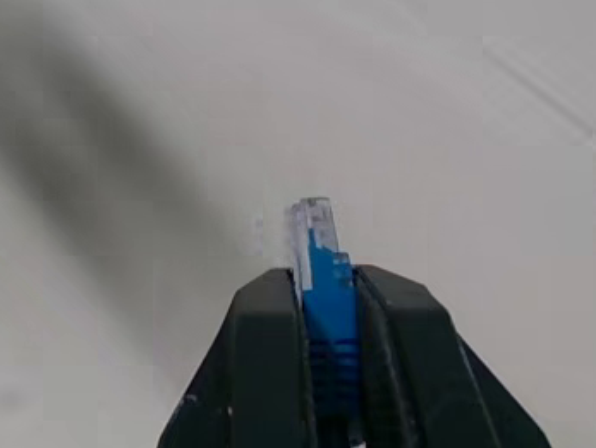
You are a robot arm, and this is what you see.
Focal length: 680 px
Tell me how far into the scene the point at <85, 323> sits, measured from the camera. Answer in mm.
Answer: About 216 mm.
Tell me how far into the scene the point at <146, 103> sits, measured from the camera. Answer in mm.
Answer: About 268 mm.
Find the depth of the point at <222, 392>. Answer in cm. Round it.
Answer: About 7 cm.
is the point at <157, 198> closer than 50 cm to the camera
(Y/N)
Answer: Y.
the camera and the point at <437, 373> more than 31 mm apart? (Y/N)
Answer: Y.
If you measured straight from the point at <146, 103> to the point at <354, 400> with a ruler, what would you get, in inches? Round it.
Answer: About 8 in.
